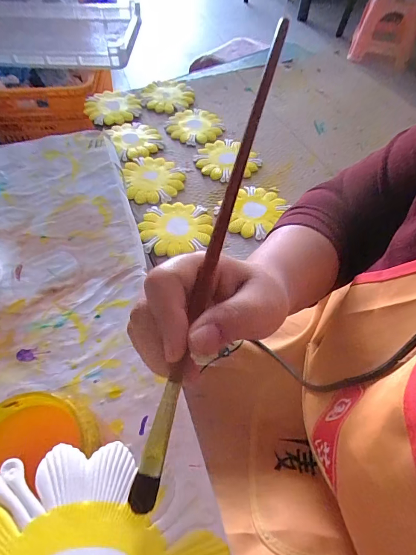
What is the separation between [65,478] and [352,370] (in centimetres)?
20.2

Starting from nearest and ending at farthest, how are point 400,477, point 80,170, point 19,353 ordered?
1. point 400,477
2. point 19,353
3. point 80,170

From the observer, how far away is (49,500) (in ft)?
0.52

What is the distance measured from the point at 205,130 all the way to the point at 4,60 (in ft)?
2.33

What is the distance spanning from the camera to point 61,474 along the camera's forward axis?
0.546ft

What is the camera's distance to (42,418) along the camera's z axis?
221 mm

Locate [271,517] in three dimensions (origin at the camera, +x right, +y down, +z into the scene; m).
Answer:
(0.064, 0.240, 0.343)

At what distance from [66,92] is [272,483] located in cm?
100.9

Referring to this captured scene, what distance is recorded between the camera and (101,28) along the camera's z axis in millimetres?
1105

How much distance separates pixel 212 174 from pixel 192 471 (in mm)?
540

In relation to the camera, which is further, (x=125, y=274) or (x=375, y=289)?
(x=125, y=274)

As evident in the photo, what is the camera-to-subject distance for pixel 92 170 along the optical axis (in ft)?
1.56

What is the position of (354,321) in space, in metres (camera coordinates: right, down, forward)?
(0.113, 0.034, 0.265)

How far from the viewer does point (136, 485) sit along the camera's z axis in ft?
0.52

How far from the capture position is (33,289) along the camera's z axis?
0.38m

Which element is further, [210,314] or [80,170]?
[80,170]

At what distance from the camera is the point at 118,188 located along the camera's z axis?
0.46m

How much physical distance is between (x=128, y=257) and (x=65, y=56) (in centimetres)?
86.9

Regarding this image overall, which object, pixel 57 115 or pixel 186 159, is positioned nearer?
pixel 186 159

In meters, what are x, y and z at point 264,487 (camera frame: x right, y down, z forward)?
(0.062, 0.231, 0.377)

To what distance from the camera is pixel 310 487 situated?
0.37 meters

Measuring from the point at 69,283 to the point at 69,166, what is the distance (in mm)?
192

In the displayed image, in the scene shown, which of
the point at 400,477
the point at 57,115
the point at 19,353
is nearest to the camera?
the point at 400,477
